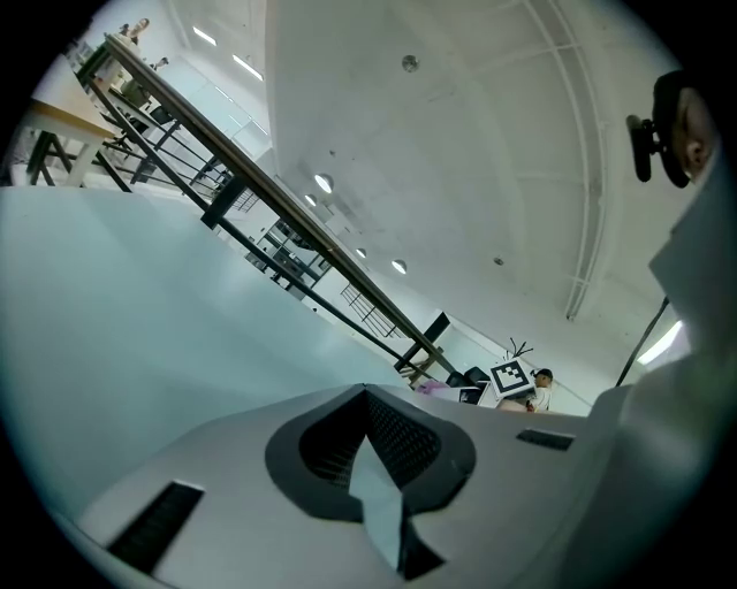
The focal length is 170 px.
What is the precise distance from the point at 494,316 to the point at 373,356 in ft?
12.648

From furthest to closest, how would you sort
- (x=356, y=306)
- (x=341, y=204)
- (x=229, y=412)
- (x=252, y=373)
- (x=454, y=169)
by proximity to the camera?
(x=356, y=306) → (x=341, y=204) → (x=454, y=169) → (x=252, y=373) → (x=229, y=412)

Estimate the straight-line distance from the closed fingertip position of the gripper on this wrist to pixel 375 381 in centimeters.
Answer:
51.0

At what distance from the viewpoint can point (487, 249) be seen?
10.502 feet

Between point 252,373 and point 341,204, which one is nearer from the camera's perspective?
point 252,373

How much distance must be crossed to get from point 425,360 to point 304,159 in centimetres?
641.1

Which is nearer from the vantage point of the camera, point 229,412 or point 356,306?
point 229,412

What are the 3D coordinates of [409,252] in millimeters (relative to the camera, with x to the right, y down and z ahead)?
(1327, -1280, 5361)

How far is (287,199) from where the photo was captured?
574 mm

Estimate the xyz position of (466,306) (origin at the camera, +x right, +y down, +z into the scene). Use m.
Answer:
(2.455, 0.346, 3.948)

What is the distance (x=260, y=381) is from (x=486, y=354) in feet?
18.204

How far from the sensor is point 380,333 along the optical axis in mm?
5534

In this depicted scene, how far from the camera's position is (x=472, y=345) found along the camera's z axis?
4560 millimetres

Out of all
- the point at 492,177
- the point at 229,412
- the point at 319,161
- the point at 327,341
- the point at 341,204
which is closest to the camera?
the point at 229,412

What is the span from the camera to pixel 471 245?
11.349 feet

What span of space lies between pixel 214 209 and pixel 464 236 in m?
4.078

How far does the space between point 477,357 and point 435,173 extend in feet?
15.526

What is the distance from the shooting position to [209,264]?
0.304 meters

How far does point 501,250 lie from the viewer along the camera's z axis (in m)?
2.938

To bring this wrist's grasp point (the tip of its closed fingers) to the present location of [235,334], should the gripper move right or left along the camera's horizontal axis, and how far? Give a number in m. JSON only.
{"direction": "left", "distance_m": 0.220}

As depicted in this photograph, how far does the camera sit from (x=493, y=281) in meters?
3.814

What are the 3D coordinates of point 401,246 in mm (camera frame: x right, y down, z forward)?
(1084, -1481, 5430)

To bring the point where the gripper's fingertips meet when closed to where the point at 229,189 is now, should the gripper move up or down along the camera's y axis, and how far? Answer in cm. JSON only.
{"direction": "up", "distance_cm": 43.2}

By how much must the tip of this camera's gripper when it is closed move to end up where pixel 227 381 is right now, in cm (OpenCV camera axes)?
(-17.5, 5.3, 5.1)

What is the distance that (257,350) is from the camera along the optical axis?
9.90 inches

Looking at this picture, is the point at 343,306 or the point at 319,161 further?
the point at 343,306

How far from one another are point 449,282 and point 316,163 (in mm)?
5135
